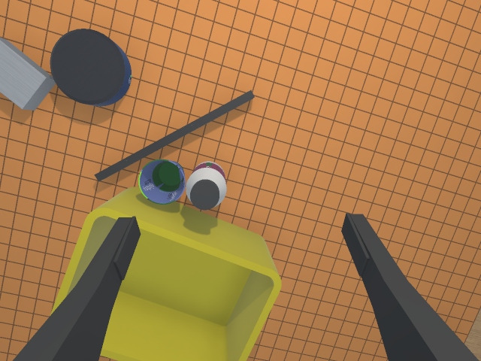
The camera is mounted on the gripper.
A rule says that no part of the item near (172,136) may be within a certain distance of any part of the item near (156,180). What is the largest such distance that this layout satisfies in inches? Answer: 0.6 inches
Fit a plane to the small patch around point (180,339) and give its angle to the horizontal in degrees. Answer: 90°
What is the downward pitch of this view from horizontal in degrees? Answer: 79°
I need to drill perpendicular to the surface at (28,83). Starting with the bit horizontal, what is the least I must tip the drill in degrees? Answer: 90°
